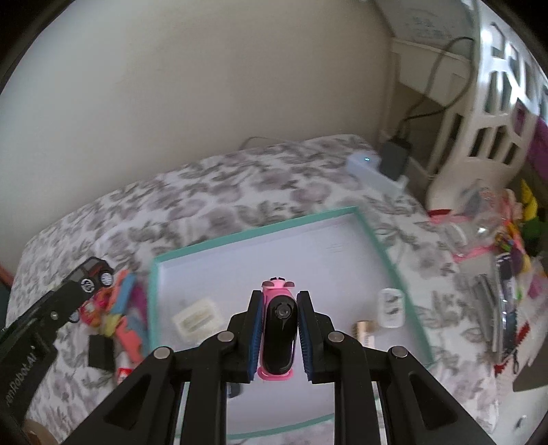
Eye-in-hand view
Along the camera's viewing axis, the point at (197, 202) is 348mm out.
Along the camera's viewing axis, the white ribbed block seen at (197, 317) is 206mm out.
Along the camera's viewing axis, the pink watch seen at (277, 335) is 104mm out.
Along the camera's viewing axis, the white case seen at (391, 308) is 182mm out.
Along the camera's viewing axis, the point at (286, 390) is 182mm out.
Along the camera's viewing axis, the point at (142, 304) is 241mm out.
